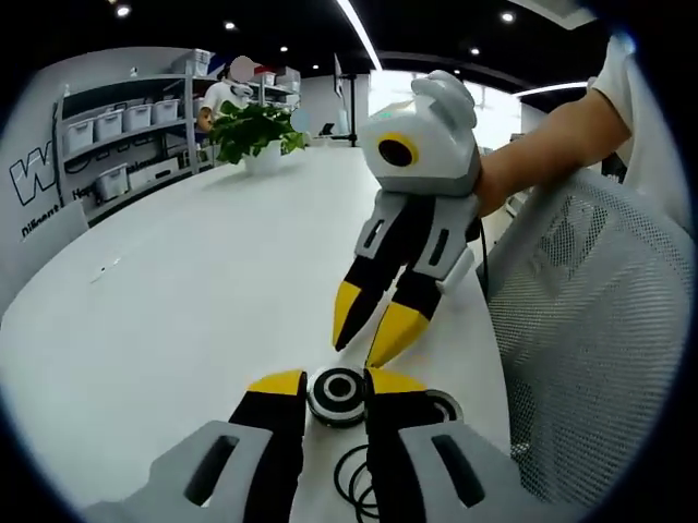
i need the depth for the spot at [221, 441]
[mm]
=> The spot at [221, 441] sits about 48 millimetres away.
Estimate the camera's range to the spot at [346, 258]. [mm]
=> Somewhere near 285 millimetres.
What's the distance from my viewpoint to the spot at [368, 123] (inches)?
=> Around 5.0 inches.
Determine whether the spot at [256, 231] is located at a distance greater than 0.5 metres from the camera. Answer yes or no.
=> No.
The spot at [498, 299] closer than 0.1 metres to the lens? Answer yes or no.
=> No.
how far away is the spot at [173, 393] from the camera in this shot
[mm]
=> 122 millimetres or so.
